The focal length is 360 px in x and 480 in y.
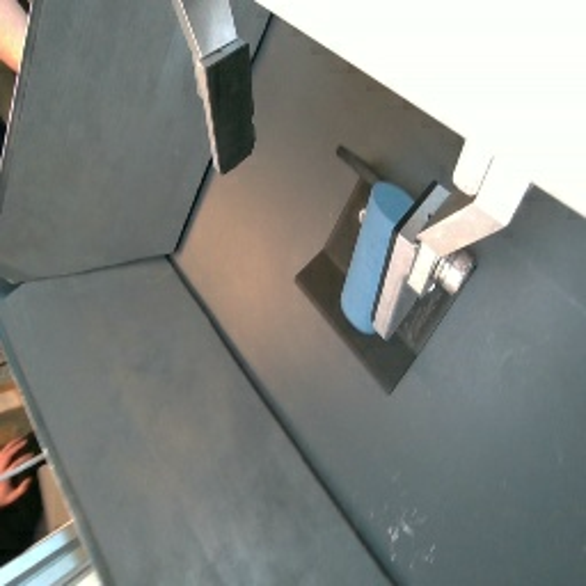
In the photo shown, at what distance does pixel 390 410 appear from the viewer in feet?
1.130

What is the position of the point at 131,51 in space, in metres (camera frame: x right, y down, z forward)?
(-0.167, -0.195, 0.381)

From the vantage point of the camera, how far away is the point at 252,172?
41.0 centimetres

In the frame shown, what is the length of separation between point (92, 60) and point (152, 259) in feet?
0.618

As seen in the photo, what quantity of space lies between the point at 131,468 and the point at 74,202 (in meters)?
0.254

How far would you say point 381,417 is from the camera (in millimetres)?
349

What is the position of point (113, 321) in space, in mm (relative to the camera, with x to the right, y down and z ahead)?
(-220, 27, 451)

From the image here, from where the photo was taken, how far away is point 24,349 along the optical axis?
43.8 cm

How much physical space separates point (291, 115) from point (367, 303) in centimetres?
18.0

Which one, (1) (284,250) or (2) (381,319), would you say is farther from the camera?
(1) (284,250)

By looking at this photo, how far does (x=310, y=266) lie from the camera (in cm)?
35.4

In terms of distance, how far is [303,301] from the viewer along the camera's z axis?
1.268ft

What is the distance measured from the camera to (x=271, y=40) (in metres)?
0.387

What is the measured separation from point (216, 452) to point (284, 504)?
8.5 cm

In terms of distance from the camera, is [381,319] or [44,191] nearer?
[381,319]

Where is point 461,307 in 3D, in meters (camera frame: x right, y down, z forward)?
(0.151, 0.010, 0.307)

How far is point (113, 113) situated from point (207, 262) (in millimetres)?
166

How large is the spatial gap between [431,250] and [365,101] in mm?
270

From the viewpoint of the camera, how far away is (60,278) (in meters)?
0.478

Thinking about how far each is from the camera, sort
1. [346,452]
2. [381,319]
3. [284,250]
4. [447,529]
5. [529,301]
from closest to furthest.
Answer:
[381,319], [529,301], [447,529], [346,452], [284,250]

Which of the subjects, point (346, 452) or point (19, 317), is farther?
point (19, 317)

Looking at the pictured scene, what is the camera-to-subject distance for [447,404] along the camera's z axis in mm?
317

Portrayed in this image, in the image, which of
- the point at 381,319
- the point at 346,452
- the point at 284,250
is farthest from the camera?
the point at 284,250
